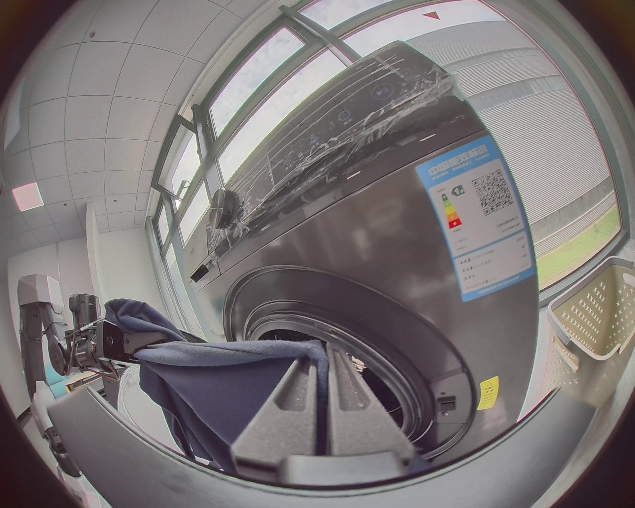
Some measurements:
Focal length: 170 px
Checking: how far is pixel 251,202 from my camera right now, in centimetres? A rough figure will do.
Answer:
19 cm
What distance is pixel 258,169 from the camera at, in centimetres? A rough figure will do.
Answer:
18 cm
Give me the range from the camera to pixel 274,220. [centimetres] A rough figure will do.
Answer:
18 cm
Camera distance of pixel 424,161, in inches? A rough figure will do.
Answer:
4 in
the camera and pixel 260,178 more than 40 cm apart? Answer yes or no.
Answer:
no
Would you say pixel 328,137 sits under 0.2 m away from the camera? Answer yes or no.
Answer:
yes
